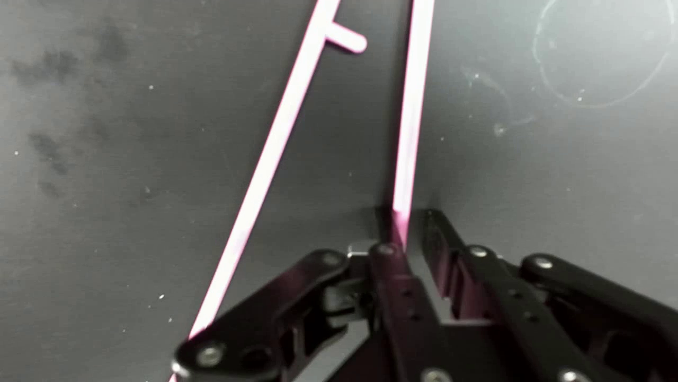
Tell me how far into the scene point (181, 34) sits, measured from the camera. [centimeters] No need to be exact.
15 cm
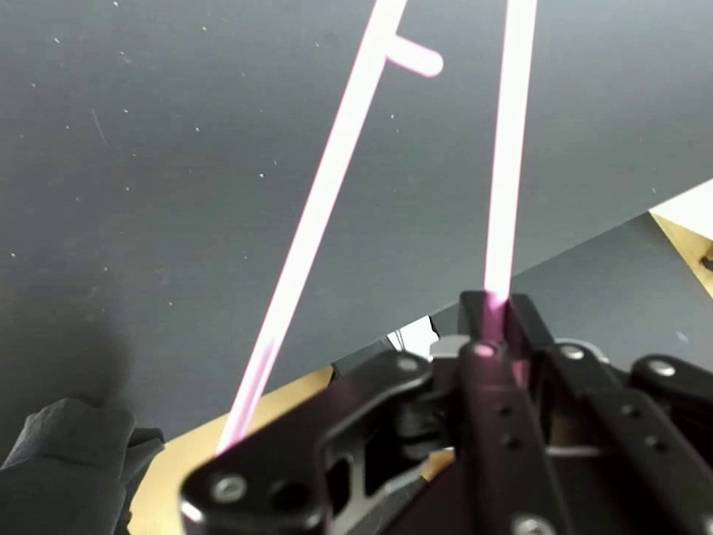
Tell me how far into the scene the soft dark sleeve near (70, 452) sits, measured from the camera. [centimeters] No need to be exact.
43 cm
